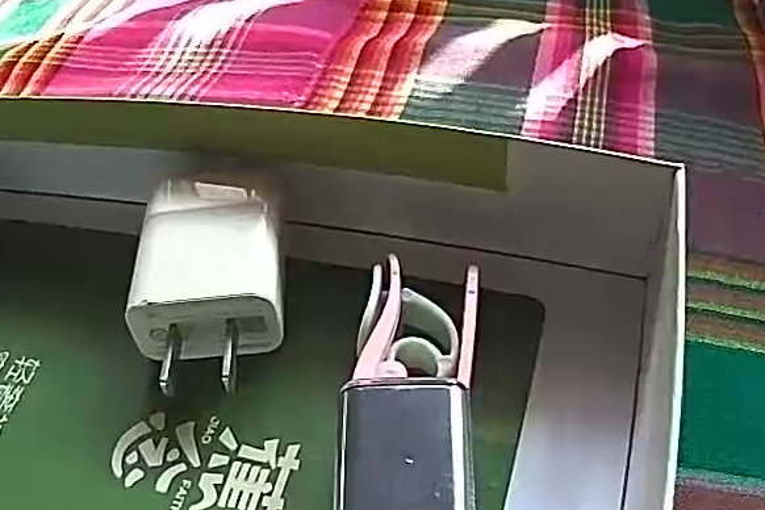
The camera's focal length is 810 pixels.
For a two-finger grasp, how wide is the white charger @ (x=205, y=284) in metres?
0.032 m

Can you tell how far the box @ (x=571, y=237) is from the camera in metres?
0.181 m

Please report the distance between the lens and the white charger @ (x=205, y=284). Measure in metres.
0.164 m

